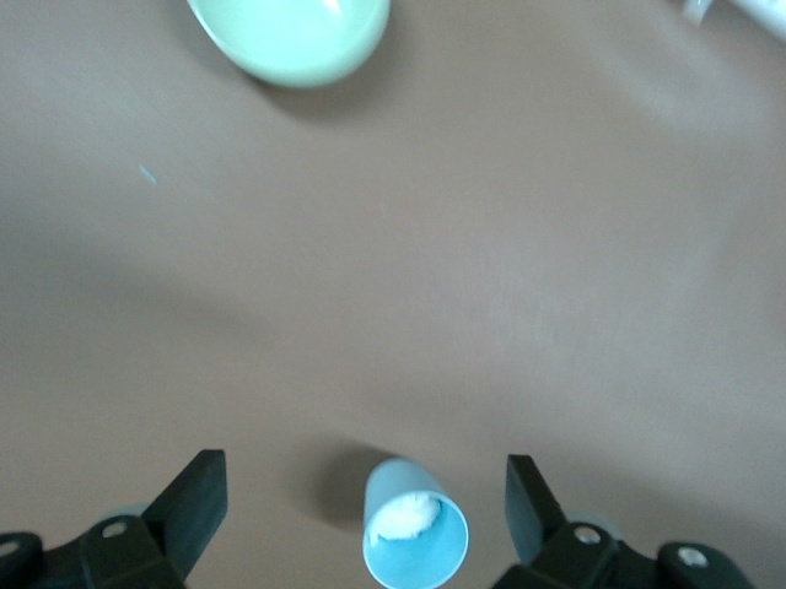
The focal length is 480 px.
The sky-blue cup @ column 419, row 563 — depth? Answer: I'd estimate 13.6 inches.
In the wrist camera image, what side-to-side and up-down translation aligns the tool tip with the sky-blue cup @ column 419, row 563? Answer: Go 1.0 inches to the right and 5.8 inches down.
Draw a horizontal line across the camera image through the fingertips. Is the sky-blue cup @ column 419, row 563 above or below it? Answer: The sky-blue cup @ column 419, row 563 appears below the fingertips in the camera image.
